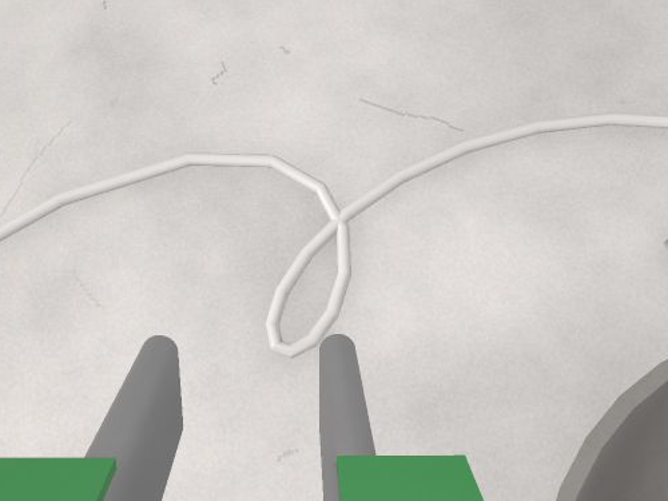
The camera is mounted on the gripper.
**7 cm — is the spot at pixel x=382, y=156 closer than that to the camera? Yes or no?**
no

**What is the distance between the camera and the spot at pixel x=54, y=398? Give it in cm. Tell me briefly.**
Maybe 14.8 cm.

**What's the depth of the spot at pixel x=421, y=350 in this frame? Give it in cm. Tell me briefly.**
It's roughly 15.3 cm from the lens.

